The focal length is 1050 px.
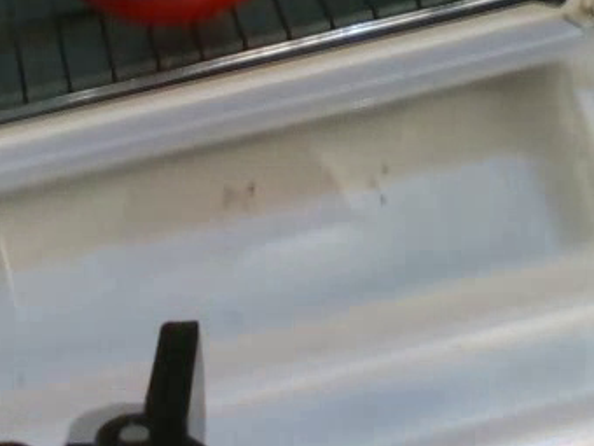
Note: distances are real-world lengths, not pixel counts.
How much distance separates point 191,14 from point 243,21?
55 millimetres

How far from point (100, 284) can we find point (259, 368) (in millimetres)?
222

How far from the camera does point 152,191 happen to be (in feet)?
1.807

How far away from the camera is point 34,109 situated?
0.521 metres

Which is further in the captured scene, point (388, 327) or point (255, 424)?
point (255, 424)

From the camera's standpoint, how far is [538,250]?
0.514 meters

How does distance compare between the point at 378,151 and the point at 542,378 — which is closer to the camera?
the point at 542,378

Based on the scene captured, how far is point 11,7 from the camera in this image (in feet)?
1.940

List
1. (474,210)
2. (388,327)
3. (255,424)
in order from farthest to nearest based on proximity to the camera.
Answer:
(474,210) > (255,424) > (388,327)

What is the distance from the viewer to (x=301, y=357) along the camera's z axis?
1.036 ft

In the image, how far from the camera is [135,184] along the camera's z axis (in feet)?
1.819

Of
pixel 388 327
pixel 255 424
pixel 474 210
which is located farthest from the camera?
pixel 474 210

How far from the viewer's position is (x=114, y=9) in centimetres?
51.1

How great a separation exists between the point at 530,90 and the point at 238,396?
32.4 centimetres

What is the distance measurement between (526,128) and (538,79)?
0.031m

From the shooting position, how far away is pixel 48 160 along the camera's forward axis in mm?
498

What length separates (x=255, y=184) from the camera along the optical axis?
54.9cm

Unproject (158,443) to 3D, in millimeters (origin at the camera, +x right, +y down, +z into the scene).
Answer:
(-17, 26, 127)

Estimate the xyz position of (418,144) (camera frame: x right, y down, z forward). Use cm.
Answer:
(6.4, -4.1, 55.8)

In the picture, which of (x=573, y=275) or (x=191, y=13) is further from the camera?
(x=191, y=13)

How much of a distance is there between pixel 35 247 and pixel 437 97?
0.748 feet

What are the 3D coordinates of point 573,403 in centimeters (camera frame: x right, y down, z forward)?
(8.8, 5.8, 35.1)
